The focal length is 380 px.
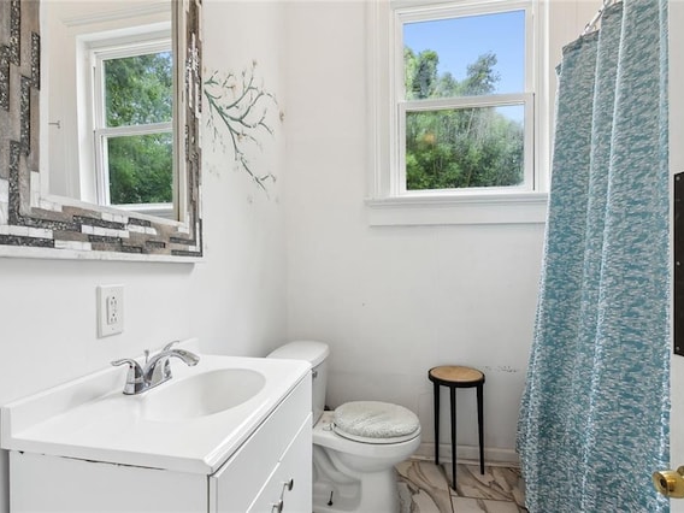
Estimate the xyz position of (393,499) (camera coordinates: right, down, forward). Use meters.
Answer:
(0.21, 0.99, 1.55)

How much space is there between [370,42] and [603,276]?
164 centimetres

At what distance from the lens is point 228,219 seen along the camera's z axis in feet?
4.92

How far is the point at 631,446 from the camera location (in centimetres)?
101

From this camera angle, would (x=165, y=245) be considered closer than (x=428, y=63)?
Yes

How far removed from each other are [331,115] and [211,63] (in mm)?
854

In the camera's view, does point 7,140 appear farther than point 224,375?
No

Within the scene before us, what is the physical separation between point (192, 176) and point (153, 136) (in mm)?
167

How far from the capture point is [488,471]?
188 centimetres

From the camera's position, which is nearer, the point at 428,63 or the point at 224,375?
the point at 224,375

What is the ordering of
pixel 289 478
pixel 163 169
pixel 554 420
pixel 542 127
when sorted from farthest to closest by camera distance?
pixel 542 127 → pixel 554 420 → pixel 163 169 → pixel 289 478

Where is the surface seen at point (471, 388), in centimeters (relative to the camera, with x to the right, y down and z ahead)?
(66, 67, 195)

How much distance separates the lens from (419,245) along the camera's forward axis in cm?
201

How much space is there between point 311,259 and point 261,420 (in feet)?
4.61

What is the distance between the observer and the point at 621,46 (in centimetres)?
106

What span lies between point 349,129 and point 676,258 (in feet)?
5.72

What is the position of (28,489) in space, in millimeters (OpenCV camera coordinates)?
(-535, 397, 652)

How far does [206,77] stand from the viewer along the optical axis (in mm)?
1336

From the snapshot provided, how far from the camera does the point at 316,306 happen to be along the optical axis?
6.94ft

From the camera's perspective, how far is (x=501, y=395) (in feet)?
6.37

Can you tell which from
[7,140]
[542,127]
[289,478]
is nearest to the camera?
[7,140]

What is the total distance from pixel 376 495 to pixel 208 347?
35.5 inches

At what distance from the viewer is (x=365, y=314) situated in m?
2.07
